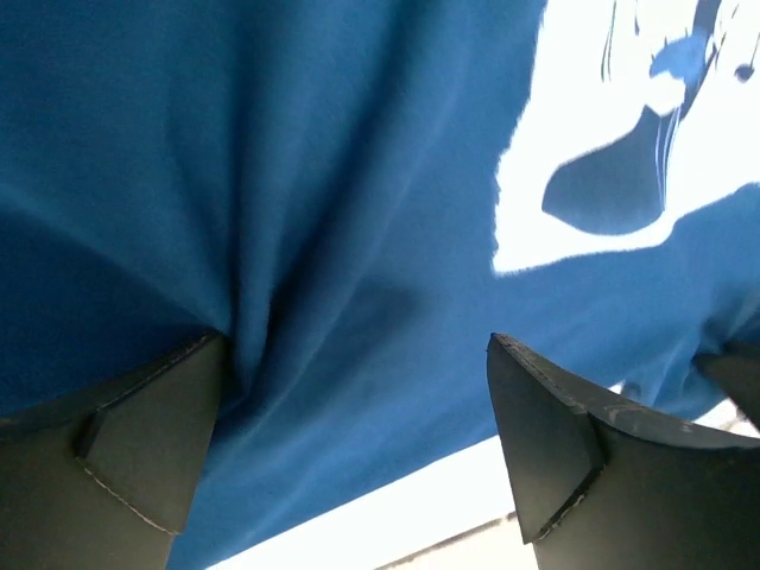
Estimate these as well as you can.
From the end effector fingertips to the blue t-shirt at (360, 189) it is forty-eight millimetres.
